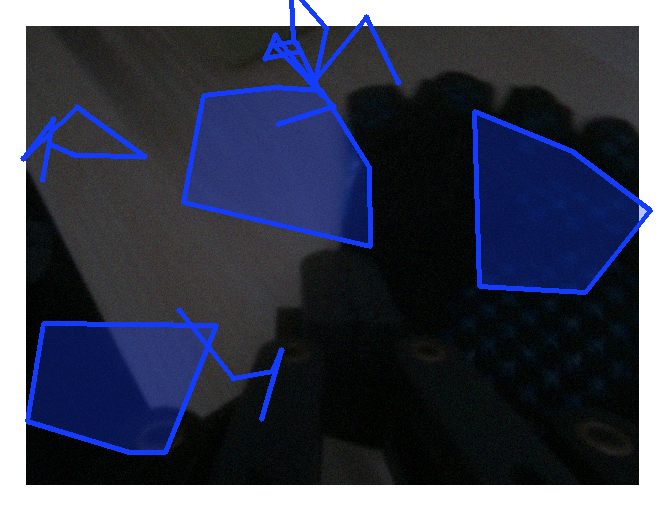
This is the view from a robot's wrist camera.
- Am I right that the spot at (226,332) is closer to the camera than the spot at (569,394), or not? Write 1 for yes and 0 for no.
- 0
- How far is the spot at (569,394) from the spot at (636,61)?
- 13.6 cm
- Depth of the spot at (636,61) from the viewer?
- 15.9 cm
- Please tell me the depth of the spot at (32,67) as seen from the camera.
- 16.5 cm
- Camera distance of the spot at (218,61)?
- 16.3 cm
